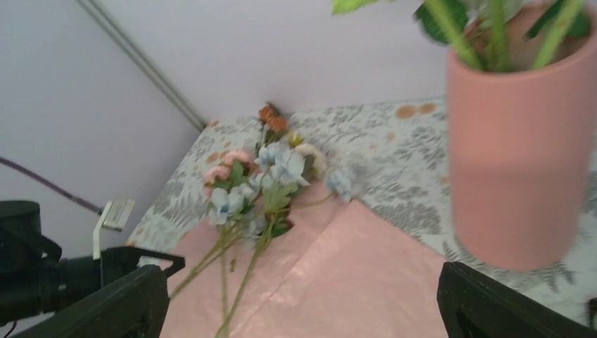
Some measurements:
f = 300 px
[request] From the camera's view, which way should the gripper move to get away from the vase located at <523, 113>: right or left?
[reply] left
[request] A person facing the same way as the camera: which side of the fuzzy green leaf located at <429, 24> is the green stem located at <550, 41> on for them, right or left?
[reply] right
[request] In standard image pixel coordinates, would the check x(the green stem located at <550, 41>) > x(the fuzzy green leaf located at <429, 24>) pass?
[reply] yes
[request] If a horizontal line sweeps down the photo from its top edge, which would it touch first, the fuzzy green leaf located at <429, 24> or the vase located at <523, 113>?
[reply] the fuzzy green leaf
